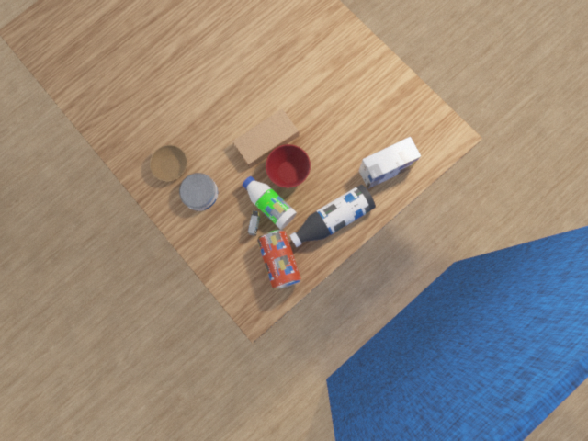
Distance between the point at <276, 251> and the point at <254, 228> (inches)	3.3
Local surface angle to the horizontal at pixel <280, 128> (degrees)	0
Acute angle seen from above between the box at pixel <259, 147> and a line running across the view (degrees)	34
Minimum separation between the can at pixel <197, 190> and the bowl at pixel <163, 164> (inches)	0.5
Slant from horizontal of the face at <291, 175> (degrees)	0
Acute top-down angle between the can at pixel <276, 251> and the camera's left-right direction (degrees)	72
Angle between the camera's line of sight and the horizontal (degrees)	79
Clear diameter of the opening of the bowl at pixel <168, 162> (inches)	3.4
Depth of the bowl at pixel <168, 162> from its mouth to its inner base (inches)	0.8
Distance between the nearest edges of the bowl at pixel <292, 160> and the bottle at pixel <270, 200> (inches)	0.6
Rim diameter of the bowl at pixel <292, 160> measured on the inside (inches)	3.8
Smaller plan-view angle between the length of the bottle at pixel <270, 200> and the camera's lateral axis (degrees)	44
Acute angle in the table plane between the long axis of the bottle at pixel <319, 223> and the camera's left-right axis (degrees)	31
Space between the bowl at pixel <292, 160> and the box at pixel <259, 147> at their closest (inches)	0.5
